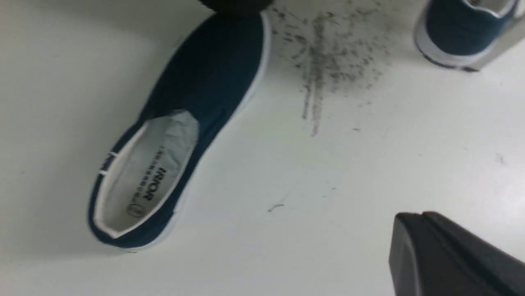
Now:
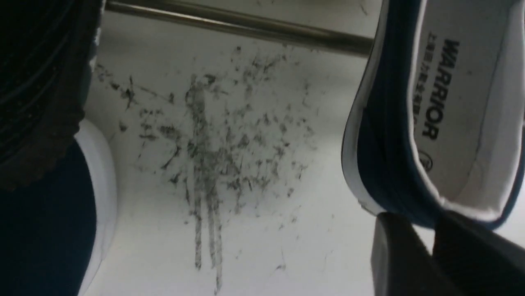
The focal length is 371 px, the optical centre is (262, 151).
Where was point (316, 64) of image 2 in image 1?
[396, 17]
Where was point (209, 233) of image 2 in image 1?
[314, 100]
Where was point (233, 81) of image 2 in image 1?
[343, 18]
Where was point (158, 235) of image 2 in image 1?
[283, 94]
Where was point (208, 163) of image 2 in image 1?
[320, 60]
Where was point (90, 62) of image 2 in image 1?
out of view
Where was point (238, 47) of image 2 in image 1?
[350, 1]
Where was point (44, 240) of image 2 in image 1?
[238, 53]
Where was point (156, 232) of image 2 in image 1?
[282, 91]
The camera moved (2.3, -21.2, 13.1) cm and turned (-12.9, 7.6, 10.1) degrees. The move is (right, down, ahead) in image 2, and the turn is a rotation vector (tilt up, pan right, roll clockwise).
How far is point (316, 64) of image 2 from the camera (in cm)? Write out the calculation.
Same point in image 1: (396, 17)
Lens distortion: small
Corrected for the turn = (396, 17) rotated by (12.9, -7.6, -10.1) degrees = (320, -100)
Disparity in y = -100 - 64 = -164 px
Pixels from centre = -100 - 151 = -251 px
Depth = (focal length * move down - pixels from centre * move ahead) / disparity = (371 * (-21.2) - (-251) * 13.1) / (-164) = (-7865.2 - (-3288.1)) / (-164) = -4577.1 / (-164) = 27.9 cm
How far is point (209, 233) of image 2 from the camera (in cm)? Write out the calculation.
Same point in image 1: (314, 100)
Lens distortion: small
Corrected for the turn = (314, 100) rotated by (12.9, -7.6, -10.1) degrees = (248, 7)
Disparity in y = 7 - 233 = -226 px
Pixels from centre = 7 - 151 = -144 px
Depth = (focal length * move down - pixels from centre * move ahead) / disparity = (371 * (-21.2) - (-144) * 13.1) / (-226) = (-7865.2 - (-1886.4)) / (-226) = -5978.8 / (-226) = 26.5 cm
